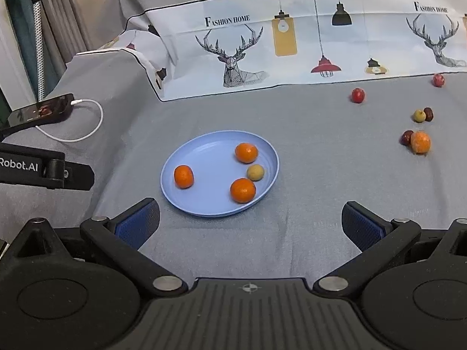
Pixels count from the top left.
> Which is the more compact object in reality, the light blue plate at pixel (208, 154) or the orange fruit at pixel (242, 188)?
the orange fruit
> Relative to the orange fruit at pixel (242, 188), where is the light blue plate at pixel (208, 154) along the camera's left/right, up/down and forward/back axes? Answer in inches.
left 2.5 inches / up 1.7 inches / forward 4.1 inches
